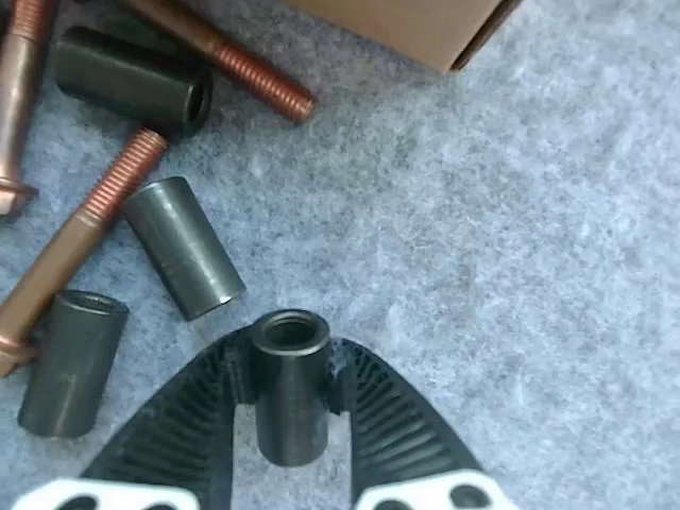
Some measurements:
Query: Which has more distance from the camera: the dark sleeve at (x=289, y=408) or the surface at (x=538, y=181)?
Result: surface at (x=538, y=181)
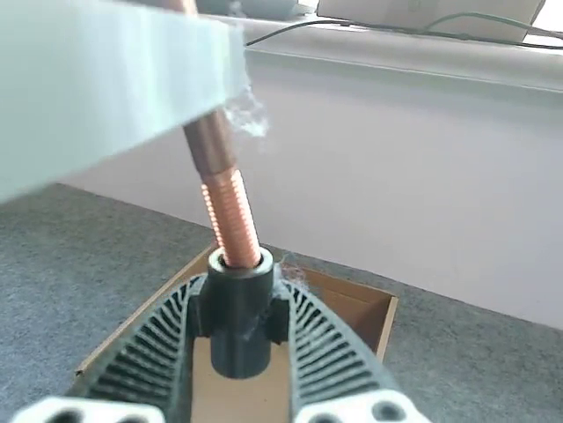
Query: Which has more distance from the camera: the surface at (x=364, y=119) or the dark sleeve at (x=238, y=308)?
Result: surface at (x=364, y=119)
